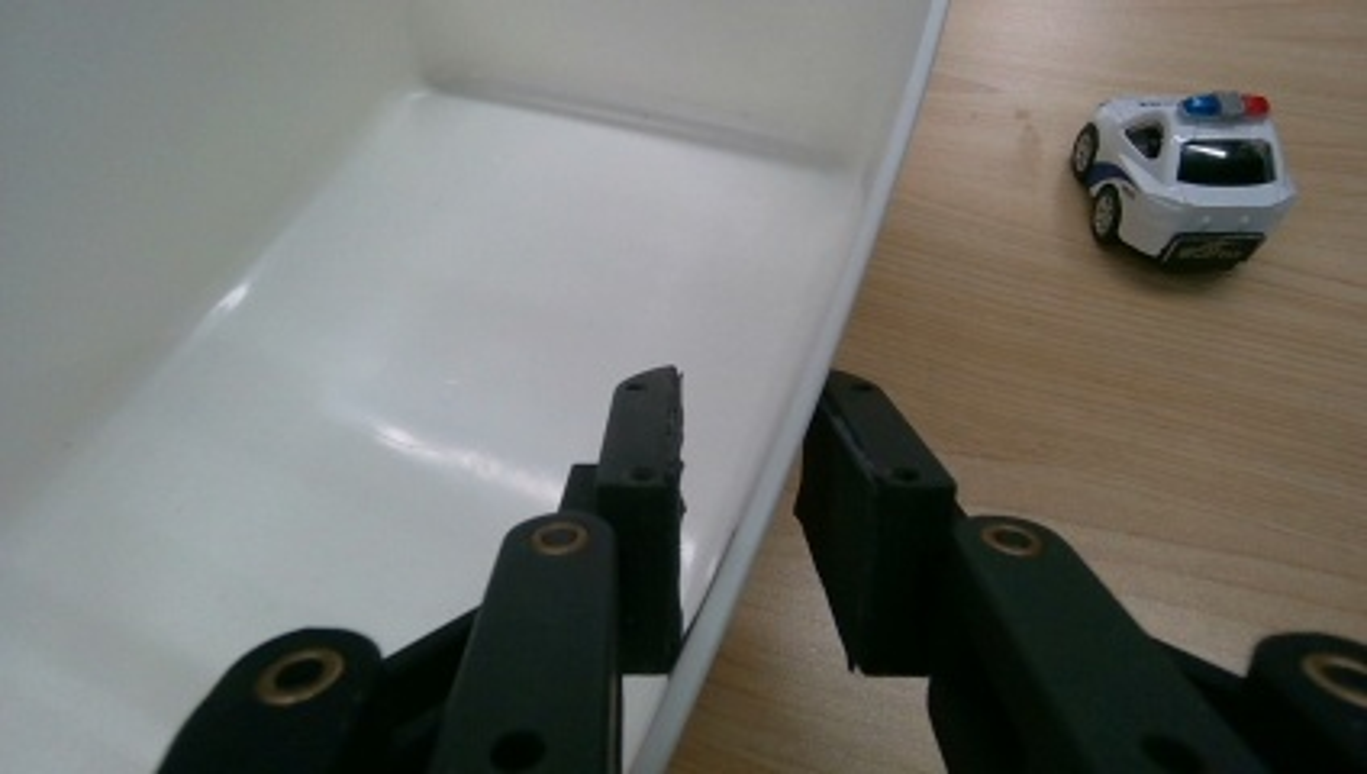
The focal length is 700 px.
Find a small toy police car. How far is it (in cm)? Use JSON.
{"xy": [1178, 166], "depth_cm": 18.4}
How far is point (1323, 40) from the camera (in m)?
0.249
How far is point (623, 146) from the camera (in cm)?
24.8
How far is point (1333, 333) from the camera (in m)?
0.188
